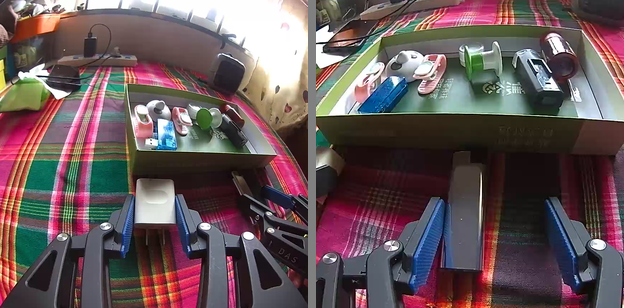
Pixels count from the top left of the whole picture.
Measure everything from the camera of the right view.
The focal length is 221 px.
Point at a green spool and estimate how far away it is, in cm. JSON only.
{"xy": [480, 61], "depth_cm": 18.6}
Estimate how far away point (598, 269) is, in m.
0.063
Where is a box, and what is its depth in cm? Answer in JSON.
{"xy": [471, 132], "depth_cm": 13.5}
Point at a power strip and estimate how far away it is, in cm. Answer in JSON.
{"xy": [416, 5], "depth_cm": 39.6}
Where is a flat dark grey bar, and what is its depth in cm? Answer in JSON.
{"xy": [466, 210], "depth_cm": 11.6}
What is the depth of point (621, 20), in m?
0.303
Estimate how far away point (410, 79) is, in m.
0.204
